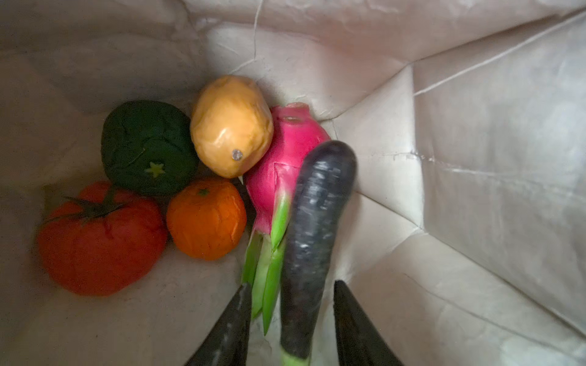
- Hey, if I nudge the gripper 7 centimeters forward, are the fingertips going to end up short of the red tomato at (100, 253)? (Y/N)
= N
- Which way does the green fruit at (149, 156) have to go in the picture to reach the red tomato at (100, 253)? Up or down?
= down
- Which way should the gripper move sideways to line up with the green fruit at (149, 156), left or right?
= left
- Horizontally, is the red tomato at (100, 253) to the left or right of the gripper in the frame?
= left
